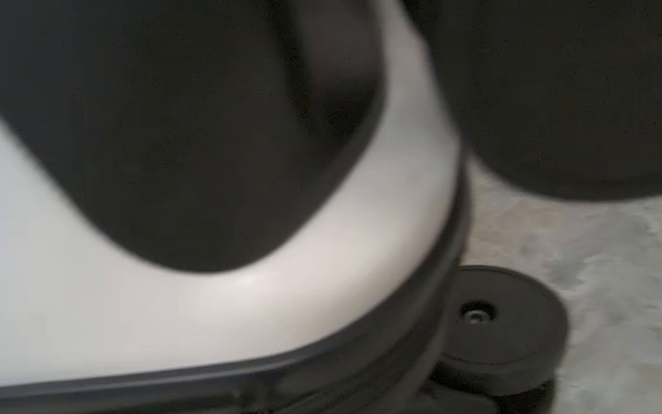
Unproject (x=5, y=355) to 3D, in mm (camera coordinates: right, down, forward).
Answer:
(-63, 26, 64)

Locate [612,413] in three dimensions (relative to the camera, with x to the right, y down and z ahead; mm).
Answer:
(111, 78, 173)

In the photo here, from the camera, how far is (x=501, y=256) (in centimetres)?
23.3

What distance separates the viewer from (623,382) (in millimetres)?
180

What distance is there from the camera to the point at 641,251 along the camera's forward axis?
222 mm

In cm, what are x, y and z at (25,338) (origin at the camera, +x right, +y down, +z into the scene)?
(-5.7, 2.2, 6.2)

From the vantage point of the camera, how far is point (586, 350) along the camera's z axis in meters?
0.192

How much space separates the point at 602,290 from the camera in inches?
8.32

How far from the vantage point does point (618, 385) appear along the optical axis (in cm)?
18.0

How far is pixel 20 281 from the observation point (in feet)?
0.190

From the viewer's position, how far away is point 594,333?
0.646 feet

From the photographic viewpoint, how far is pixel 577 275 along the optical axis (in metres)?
0.219
